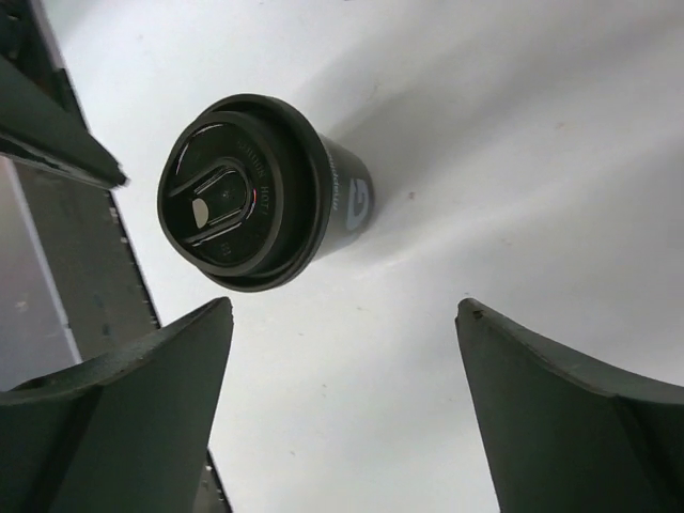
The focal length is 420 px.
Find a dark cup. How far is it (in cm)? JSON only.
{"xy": [260, 197], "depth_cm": 16.7}
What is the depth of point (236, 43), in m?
0.295
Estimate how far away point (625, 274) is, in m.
0.207
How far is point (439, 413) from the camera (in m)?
0.257
